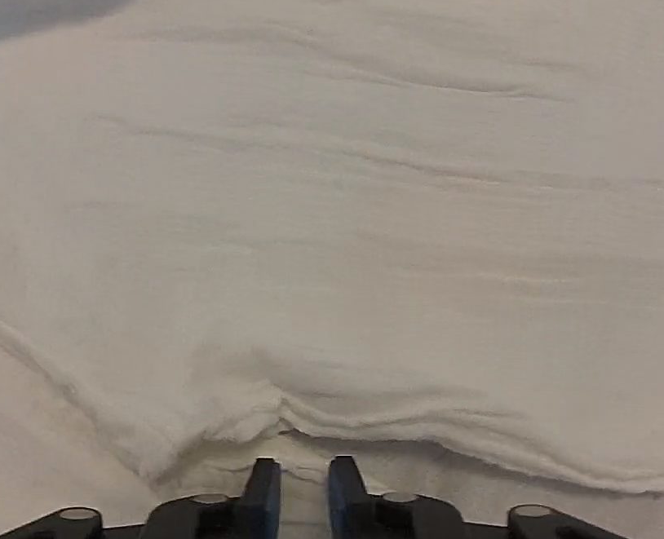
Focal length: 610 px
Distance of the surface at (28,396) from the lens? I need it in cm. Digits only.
16.9
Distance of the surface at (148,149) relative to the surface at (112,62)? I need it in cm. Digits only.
4.4
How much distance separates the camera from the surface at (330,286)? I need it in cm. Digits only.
19.3
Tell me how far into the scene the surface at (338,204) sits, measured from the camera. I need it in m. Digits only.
0.203
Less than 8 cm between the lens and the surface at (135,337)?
no
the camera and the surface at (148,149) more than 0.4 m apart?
no
